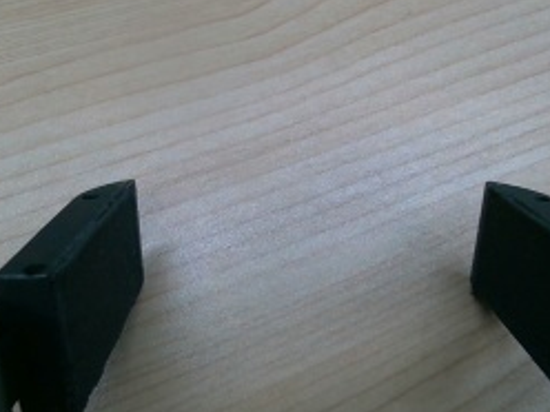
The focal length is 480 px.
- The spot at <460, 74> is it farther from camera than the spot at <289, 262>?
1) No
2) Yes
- 2)
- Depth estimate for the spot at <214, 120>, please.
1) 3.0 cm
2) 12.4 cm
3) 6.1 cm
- 2)
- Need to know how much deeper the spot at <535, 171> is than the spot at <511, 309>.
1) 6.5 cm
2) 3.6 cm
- 2)
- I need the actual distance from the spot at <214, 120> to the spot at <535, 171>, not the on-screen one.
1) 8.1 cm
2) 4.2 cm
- 1)
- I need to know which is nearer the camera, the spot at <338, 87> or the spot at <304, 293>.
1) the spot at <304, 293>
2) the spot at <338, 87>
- 1)
